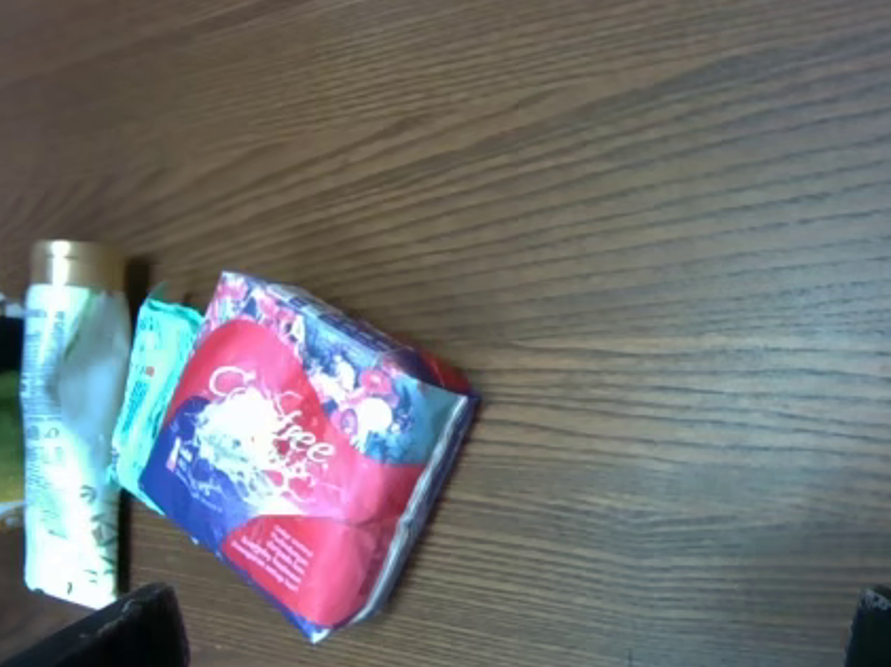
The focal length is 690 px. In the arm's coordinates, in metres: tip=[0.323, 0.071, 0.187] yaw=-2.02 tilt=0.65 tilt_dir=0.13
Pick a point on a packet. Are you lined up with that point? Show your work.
Packet: pixel (318, 416)
Where the gripper would land if lowered vertically: (703, 507)
Error right in the image ~ -0.147 m
Error up in the image ~ 0.036 m
Image right, in the arm's axes = (cos(yaw), sin(yaw)) = (cos(-2.02), sin(-2.02)) = (-0.434, -0.901)
Image up, in the arm's axes = (-sin(yaw), cos(yaw)) = (0.901, -0.434)
Move = error right * image right + error up * image up = -0.147 * (-0.434, -0.901) + 0.036 * (0.901, -0.434) = (0.096, 0.117) m
Target = tip + move = (0.323, 0.071) + (0.096, 0.117) = (0.419, 0.188) m
Length of the move = sqrt(0.096**2 + 0.117**2) = 0.151 m
Lined up (within 0.02 m)? 0.151 >= 0.02, so no
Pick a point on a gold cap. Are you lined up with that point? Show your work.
Gold cap: pixel (68, 261)
Where the gripper would land if lowered vertically: (703, 507)
Error right in the image ~ -0.328 m
Error up in the image ~ 0.121 m
Image right, in the arm's axes = (cos(yaw), sin(yaw)) = (cos(-2.02), sin(-2.02)) = (-0.434, -0.901)
Image up, in the arm's axes = (-sin(yaw), cos(yaw)) = (0.901, -0.434)
Move = error right * image right + error up * image up = -0.328 * (-0.434, -0.901) + 0.121 * (0.901, -0.434) = (0.251, 0.243) m
Target = tip + move = (0.323, 0.071) + (0.251, 0.243) = (0.574, 0.314) m
Length of the move = sqrt(0.251**2 + 0.243**2) = 0.349 m
Lined up (within 0.02 m)? 0.349 >= 0.02, so no
